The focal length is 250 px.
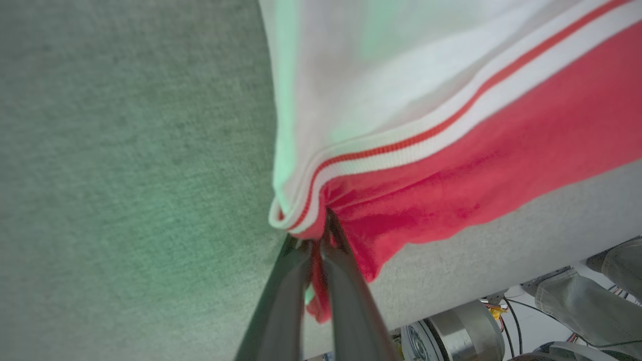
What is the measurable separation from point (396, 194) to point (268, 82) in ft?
0.216

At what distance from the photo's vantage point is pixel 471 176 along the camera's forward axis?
104 mm

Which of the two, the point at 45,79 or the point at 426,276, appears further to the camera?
the point at 426,276

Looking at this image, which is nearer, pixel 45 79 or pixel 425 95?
pixel 45 79

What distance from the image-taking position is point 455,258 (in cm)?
14.4

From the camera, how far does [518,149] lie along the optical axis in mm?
101

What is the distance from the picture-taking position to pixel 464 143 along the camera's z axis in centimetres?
9.3

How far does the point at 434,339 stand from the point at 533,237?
27.2cm

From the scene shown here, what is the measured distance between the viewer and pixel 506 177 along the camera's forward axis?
4.18 inches

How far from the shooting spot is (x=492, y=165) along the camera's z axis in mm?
103

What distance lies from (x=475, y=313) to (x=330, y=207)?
1.281 ft

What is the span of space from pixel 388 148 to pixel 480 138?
1.57 inches

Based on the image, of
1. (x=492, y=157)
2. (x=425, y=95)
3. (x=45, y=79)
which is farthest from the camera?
(x=492, y=157)

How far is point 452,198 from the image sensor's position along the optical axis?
10.8cm

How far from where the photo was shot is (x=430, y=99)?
0.267ft

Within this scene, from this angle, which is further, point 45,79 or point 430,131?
point 430,131

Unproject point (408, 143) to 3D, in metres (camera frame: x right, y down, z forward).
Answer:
(0.031, -0.011, 0.085)

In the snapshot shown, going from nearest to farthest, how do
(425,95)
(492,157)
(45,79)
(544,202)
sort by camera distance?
(45,79), (425,95), (492,157), (544,202)

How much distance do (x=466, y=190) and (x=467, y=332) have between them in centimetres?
34.3

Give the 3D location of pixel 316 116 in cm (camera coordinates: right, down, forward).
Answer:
(-0.1, -1.8, 7.6)

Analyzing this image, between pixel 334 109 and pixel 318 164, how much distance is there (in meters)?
0.019

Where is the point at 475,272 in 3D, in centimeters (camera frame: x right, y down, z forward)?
(10.2, 6.4, 15.7)

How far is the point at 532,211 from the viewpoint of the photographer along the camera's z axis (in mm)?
135
